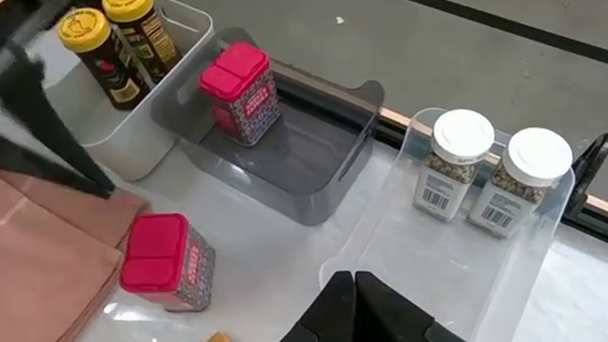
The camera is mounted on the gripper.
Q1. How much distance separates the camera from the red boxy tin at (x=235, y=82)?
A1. 37.8 cm

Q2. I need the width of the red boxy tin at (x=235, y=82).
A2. 8.8 cm

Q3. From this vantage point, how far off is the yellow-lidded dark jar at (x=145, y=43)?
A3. 43.6 cm

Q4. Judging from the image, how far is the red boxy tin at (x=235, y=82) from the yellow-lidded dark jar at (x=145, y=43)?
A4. 14.1 cm

